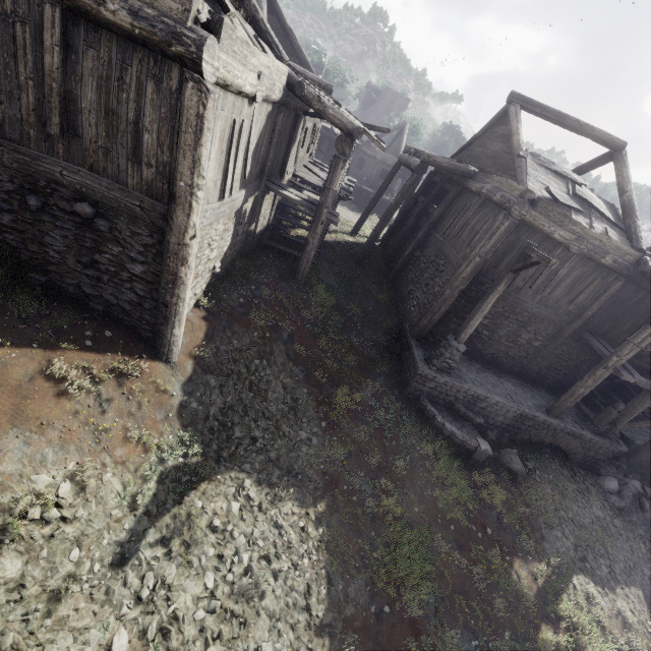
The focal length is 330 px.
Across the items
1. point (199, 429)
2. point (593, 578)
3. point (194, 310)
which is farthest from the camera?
point (593, 578)

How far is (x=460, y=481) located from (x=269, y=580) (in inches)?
231

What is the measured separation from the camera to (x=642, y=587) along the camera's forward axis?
32.0 ft

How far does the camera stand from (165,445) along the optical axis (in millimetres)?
6570

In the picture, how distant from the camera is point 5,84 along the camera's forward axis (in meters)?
4.93

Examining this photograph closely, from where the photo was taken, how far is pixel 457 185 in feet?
49.2

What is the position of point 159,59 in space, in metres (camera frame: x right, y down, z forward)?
(-2.40, -3.83, 4.69)

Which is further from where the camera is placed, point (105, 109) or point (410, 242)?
point (410, 242)

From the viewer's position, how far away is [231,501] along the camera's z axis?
6.73 meters

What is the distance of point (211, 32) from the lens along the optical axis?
500 centimetres

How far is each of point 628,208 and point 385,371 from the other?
34.8 feet

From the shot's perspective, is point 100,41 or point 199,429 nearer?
point 100,41

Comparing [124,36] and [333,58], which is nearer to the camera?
[124,36]

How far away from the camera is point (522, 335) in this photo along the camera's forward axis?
12.6 meters

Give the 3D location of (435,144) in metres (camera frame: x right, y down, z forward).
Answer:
(19.71, -32.24, 58.12)

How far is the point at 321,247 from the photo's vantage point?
1580 centimetres

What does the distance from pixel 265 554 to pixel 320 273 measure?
9.80m

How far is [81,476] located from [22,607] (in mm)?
1568

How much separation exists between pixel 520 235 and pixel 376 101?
4585 centimetres

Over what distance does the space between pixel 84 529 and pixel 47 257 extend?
4880 millimetres

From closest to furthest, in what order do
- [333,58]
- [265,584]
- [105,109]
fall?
[105,109] → [265,584] → [333,58]

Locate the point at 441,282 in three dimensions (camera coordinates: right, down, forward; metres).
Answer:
(4.43, -1.64, 12.38)

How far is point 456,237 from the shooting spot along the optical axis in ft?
42.1
